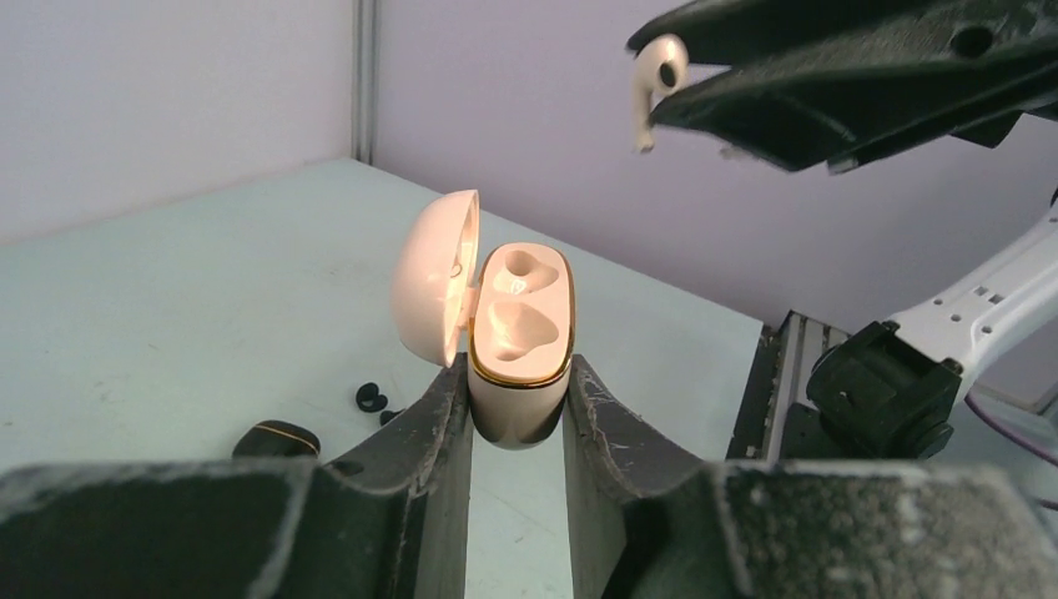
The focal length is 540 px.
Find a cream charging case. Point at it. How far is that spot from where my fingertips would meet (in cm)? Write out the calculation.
Where the fingertips would meet: at (523, 364), depth ≈ 14.9 cm
Cream charging case: at (515, 311), depth ≈ 12.0 cm
Ahead = object depth - fingertip depth = 12.0 - 14.9 = -2.9 cm
Right of the fingertips ≈ -0.1 cm
Down from the fingertips ≈ -1.5 cm
Total distance = sqrt(ahead^2 + right^2 + down^2) = sqrt((-2.9)^2 + (-0.1)^2 + (-1.5)^2) = 3.3 cm
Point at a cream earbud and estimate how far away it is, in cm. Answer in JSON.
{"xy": [659, 77], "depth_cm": 14.6}
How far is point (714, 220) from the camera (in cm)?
71.4
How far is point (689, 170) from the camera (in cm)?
70.1
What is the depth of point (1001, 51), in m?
0.134
